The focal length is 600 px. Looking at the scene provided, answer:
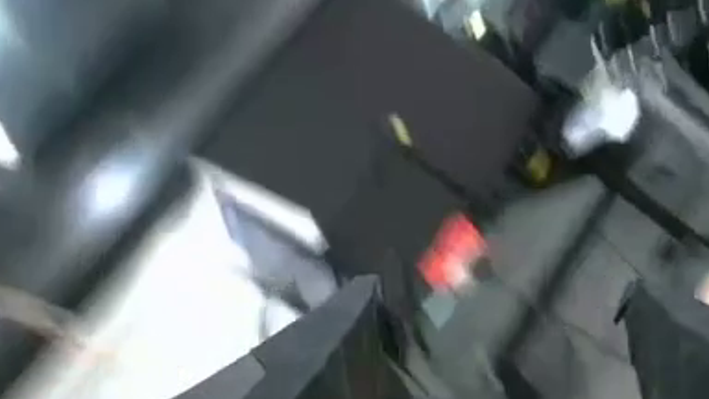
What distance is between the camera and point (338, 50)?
11.429 feet

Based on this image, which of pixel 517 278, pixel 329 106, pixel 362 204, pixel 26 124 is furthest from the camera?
pixel 329 106

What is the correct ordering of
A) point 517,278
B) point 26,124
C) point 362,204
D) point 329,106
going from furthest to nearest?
point 329,106 → point 26,124 → point 362,204 → point 517,278

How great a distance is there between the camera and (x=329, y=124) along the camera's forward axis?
342.1 cm

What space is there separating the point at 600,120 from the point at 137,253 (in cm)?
233.2

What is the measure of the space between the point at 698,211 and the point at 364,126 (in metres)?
1.83

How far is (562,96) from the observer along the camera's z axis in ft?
11.06

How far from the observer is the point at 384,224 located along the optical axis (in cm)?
140.9

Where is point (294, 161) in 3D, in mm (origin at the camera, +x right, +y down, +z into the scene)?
(-313, -209, 3384)

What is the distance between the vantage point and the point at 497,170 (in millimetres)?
3418

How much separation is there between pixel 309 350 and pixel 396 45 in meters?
3.55

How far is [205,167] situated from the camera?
10.983 ft

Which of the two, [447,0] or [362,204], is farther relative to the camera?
[447,0]

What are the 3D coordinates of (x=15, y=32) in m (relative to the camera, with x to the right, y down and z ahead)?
(-1.283, -0.644, 2.519)

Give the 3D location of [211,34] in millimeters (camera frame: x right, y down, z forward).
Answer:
(-760, -901, 3412)

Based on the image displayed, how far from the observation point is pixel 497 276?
1.18 meters

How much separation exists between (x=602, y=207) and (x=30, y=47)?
2470 millimetres

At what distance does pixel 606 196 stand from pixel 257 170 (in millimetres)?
2549

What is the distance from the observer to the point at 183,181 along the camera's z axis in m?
3.28

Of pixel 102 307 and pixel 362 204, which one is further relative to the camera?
pixel 102 307

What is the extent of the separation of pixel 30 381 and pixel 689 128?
10.874 feet

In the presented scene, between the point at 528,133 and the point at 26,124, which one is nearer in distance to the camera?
the point at 26,124

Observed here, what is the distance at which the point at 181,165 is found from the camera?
10.804 feet
